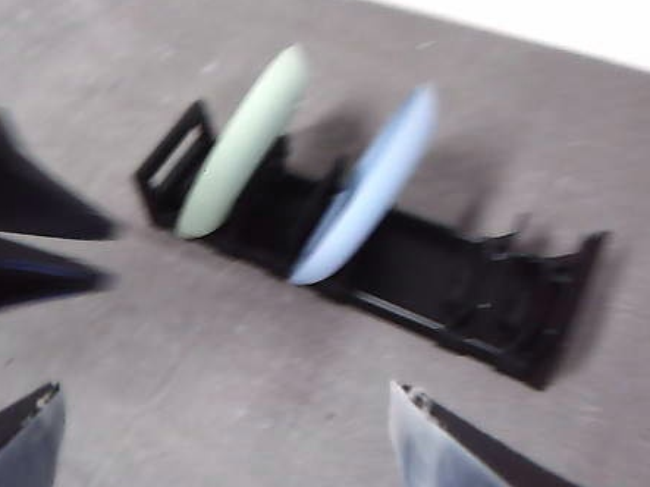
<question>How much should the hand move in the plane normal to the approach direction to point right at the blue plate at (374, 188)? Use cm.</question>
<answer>You'd move 9.7cm to the right and 4.3cm down.</answer>
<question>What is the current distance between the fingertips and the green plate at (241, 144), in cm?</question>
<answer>About 43.3cm from the green plate at (241, 144).</answer>
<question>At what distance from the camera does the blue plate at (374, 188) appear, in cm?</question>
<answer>47.5cm from the camera.</answer>
